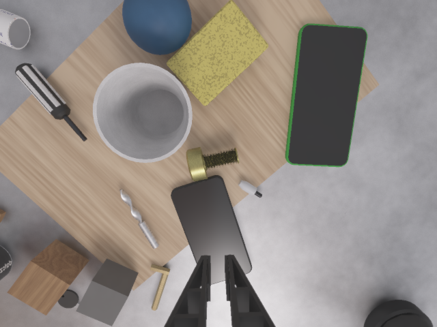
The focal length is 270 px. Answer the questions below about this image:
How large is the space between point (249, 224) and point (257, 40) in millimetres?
221

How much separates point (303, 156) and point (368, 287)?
0.725 ft

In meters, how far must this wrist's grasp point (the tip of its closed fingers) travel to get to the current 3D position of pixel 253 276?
0.27

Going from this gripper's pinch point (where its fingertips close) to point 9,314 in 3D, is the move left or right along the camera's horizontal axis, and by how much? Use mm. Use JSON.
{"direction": "left", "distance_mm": 286}

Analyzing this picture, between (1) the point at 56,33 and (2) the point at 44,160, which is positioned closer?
(1) the point at 56,33

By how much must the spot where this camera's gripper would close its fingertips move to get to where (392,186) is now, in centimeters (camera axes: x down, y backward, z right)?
(-1.8, -21.9, 22.7)

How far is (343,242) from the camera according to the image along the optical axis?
0.36 m

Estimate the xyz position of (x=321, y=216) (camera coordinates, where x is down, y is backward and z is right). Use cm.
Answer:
(7.1, -35.1, 13.6)

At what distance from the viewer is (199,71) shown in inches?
10.52

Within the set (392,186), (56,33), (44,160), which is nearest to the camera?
(56,33)

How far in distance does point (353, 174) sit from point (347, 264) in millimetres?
129

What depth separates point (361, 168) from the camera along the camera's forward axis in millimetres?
339

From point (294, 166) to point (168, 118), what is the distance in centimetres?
16.7

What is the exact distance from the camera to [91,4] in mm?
289

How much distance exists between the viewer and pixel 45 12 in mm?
289

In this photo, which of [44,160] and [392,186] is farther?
[392,186]

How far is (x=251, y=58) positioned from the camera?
26.6cm

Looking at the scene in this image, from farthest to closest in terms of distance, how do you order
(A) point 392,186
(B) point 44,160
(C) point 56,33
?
(A) point 392,186 → (B) point 44,160 → (C) point 56,33

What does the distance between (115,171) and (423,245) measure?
42.2 cm

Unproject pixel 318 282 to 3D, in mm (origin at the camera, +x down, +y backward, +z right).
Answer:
(167, -371, 141)

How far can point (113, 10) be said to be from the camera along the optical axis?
0.956 ft

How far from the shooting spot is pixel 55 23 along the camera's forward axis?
0.29 meters

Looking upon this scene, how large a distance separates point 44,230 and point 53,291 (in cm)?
7.9

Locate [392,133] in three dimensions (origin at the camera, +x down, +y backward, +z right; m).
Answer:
(-0.038, -0.331, 0.216)

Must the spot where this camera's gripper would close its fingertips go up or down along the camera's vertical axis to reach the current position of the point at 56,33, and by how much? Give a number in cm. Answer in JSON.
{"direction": "up", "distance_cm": 19.3}

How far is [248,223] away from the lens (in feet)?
1.15

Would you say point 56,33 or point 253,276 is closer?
point 56,33
